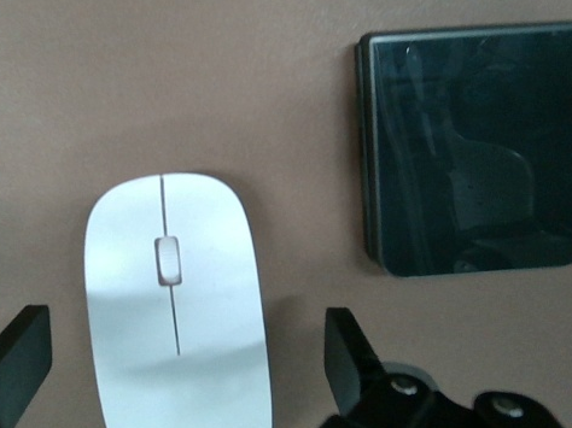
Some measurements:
<question>In the camera image, is it false that the mouse located at [175, 311] isn't on the phone located at [473, 147]'s right?
[A] no [B] yes</question>
<answer>A</answer>
<question>Which half of the photo could be discarded by mistake without losing the mouse located at [175, 311], right or left?
[A] right [B] left</question>
<answer>A</answer>
